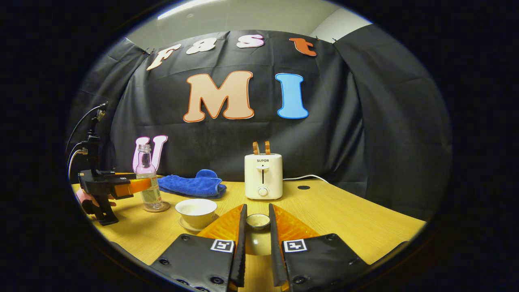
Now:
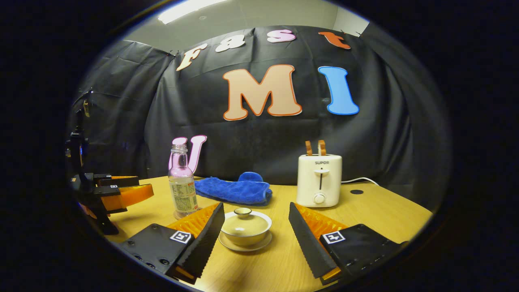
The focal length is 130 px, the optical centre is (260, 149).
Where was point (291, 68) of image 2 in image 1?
[250, 74]
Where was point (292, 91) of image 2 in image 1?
[246, 96]
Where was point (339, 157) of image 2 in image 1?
[279, 156]
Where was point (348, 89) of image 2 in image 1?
[300, 95]
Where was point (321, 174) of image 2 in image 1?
[262, 170]
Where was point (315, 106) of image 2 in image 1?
[267, 110]
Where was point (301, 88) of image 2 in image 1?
[257, 93]
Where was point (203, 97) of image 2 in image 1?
[167, 99]
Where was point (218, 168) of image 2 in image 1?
[178, 165]
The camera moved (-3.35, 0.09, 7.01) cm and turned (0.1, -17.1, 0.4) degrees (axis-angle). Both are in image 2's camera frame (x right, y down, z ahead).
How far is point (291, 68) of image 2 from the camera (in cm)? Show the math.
Same point in image 1: (250, 74)
Lens distortion: too large to triangulate
Depth by eye ≈ 50.9 cm
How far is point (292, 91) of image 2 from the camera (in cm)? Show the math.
Same point in image 1: (246, 96)
Lens distortion: too large to triangulate
Depth by eye ≈ 52.6 cm
